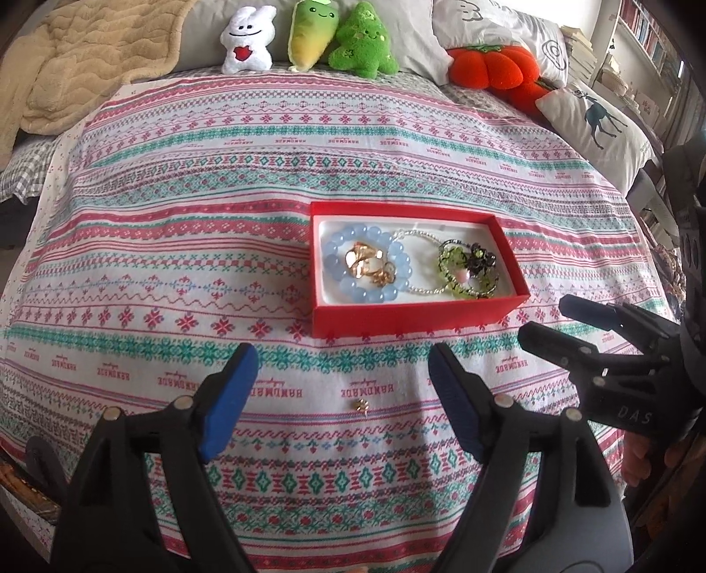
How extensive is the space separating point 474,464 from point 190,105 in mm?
575

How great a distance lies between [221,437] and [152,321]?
145 millimetres

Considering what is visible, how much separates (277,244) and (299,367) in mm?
113

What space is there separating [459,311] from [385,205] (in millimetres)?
104

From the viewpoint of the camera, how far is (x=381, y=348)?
0.678 ft

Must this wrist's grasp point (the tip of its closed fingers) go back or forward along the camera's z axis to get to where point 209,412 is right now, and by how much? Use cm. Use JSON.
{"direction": "back", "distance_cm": 6.4}

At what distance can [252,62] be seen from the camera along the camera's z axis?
1.372 ft

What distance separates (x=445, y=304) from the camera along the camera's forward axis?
175mm

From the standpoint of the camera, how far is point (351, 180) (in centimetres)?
28.4

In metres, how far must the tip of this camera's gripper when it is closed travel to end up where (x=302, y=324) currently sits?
0.09

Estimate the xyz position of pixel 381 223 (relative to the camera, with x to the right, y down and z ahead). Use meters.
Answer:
(0.034, -0.046, 0.225)

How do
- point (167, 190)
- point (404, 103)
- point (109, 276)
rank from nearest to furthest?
point (109, 276)
point (167, 190)
point (404, 103)

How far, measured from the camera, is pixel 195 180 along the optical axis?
255 mm

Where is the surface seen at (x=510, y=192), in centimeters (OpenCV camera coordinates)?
(26.6, -13.3, 35.2)

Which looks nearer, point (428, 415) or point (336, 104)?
point (428, 415)

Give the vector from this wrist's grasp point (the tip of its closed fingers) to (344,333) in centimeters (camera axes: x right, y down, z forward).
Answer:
(0.3, 0.7, 7.2)

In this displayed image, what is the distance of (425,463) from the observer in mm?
157

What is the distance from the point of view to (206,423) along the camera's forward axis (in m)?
0.06

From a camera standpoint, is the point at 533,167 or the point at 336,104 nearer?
the point at 336,104

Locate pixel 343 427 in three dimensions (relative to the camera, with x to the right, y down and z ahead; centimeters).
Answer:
(0.1, 10.7, 17.2)

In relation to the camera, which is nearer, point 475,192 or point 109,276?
point 109,276

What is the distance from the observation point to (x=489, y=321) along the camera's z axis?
225 mm

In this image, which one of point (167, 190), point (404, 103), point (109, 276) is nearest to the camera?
point (109, 276)

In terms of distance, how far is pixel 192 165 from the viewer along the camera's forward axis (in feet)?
0.84

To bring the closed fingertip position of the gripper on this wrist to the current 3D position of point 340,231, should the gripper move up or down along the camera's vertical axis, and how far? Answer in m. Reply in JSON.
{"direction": "up", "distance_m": 0.072}

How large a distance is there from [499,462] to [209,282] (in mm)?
215

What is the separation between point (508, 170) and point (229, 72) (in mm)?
591
